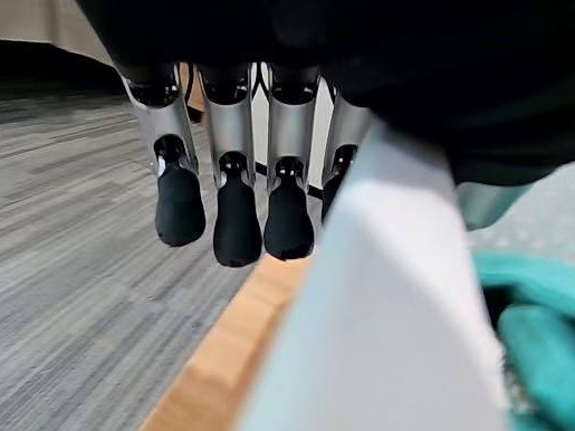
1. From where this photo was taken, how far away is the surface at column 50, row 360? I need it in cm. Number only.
57
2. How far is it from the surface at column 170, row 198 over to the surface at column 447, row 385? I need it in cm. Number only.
9
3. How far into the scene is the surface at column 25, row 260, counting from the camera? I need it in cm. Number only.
73
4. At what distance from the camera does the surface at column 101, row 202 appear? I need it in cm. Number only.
99
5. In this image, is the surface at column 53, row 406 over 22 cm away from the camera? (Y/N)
Y
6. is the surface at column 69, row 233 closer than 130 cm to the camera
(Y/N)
Y
